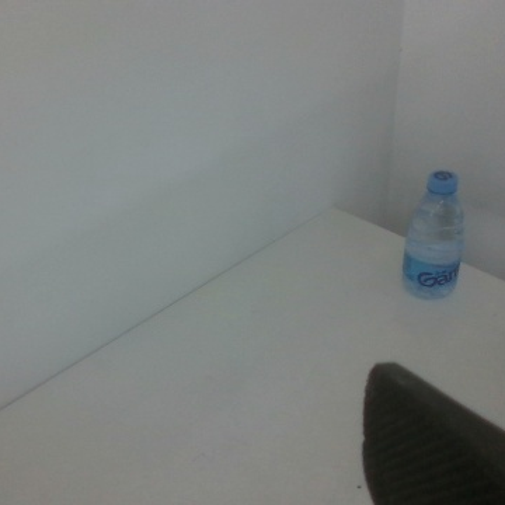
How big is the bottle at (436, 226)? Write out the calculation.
Real size ≈ 15.7 cm
Opposite edges: (426, 298), (444, 172)
Size in pixels = √((444 − 426)² + (298 − 172)²) = 127 px
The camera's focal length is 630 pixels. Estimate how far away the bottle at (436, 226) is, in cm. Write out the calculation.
Depth = focal length × real size ÷ size in pixels = 630 × 15.7 ÷ 127 = 77.9 cm
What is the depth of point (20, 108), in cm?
58.2
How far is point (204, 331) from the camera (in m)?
0.792
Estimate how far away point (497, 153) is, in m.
0.887
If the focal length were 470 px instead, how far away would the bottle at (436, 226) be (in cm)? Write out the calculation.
Depth = focal length × real size ÷ size in pixels = 470 × 15.7 ÷ 127 = 58.1 cm
